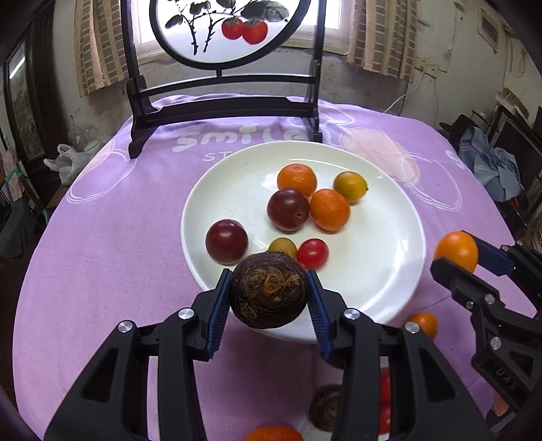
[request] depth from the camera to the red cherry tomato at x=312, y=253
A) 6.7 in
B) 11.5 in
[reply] A
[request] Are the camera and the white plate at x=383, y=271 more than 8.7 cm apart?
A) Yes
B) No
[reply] A
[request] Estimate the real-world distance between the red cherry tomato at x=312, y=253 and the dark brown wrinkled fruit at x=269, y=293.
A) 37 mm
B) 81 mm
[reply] B
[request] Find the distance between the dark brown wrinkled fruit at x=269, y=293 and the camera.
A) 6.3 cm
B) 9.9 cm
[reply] B
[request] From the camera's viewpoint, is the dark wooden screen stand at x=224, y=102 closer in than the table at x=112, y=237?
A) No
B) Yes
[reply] A
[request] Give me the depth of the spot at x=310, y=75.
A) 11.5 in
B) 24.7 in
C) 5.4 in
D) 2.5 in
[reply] A
